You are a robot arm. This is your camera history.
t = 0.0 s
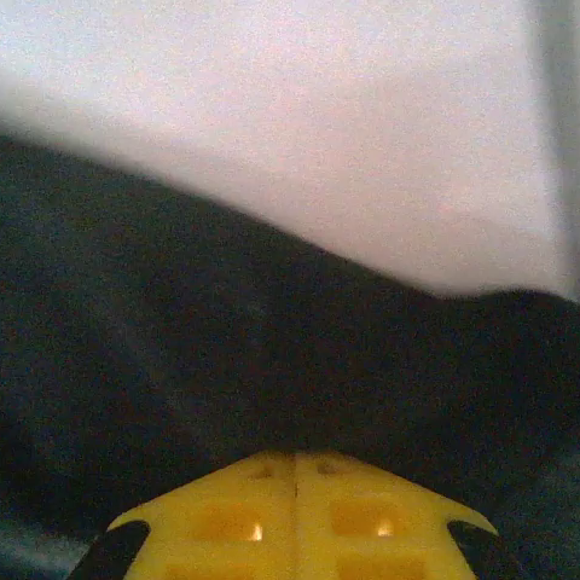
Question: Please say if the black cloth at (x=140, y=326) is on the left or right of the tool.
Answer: Left

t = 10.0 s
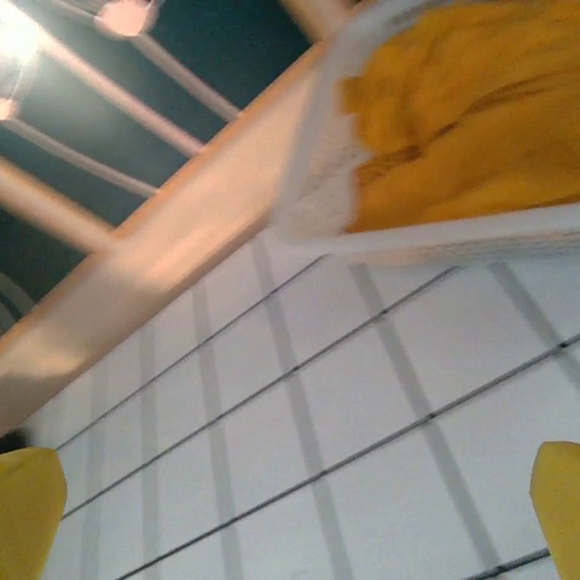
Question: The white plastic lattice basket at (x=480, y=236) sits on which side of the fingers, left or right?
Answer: Right

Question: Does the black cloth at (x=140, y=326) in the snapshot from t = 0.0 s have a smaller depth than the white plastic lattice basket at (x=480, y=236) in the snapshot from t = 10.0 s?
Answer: Yes

